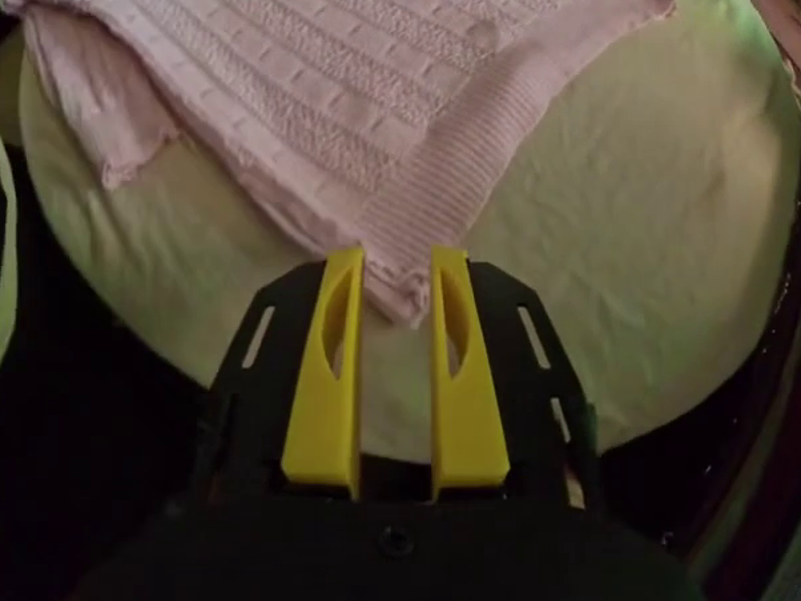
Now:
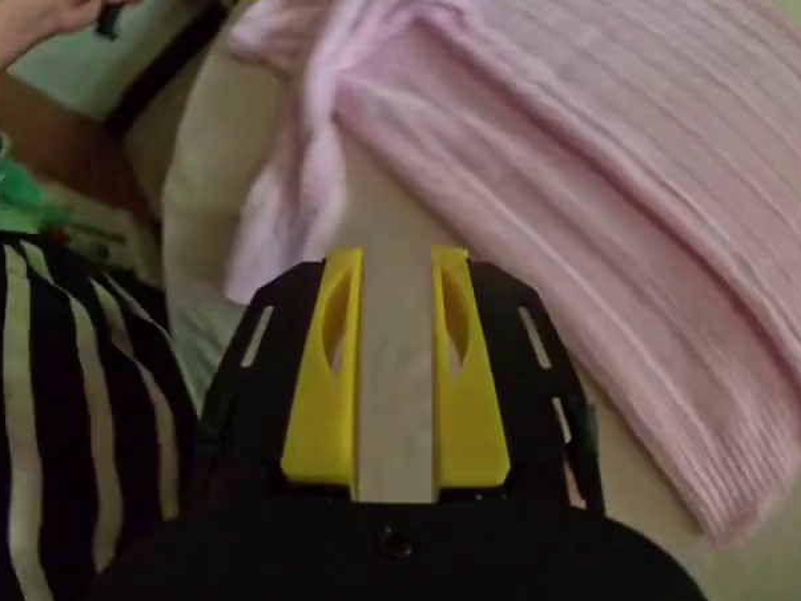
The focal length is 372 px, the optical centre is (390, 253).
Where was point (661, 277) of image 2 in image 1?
out of view
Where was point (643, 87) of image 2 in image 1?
out of view
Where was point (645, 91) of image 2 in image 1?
out of view
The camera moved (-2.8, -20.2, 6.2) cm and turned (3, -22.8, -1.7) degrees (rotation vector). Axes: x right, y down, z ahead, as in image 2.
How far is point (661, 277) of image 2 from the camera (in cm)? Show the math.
Same point in image 1: out of view, so can't triangulate
Depth by eye ≈ 17.4 cm
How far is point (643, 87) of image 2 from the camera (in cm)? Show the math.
Same point in image 1: out of view, so can't triangulate
Depth by eye ≈ 20.1 cm
